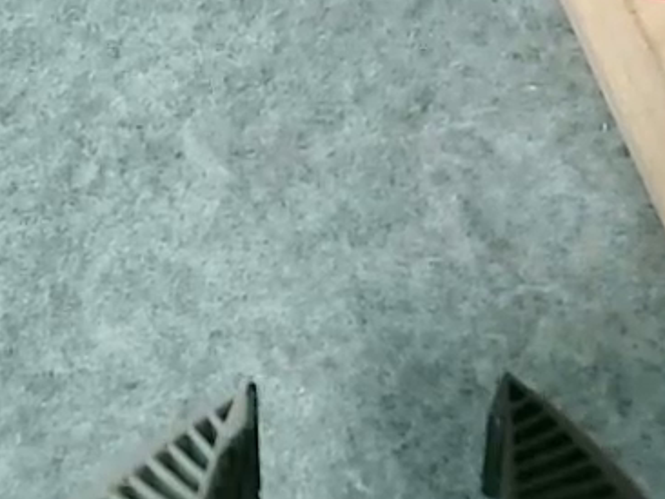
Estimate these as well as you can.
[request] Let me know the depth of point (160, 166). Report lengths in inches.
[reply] approximately 8 inches
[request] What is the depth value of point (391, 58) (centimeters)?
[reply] approximately 19 centimeters
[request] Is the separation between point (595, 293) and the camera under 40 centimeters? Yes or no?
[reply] yes
